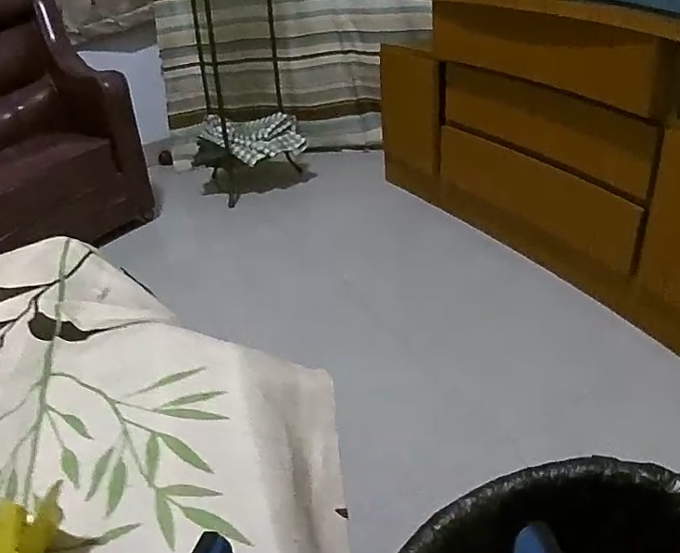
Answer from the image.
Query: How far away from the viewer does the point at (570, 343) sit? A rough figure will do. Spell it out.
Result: One hundred seventeen centimetres
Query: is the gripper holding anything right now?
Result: no, nothing that i can see
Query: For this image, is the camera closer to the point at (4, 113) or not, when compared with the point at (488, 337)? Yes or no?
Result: No
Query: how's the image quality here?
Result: it's a bit soft and grainy, with fairly dim indoor light.
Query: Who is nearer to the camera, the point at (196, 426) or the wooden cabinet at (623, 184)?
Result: The point at (196, 426)
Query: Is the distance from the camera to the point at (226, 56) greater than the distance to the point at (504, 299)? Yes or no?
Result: Yes
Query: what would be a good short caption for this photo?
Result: a living room with a pale floor
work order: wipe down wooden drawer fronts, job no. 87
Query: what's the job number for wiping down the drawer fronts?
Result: job no. 87
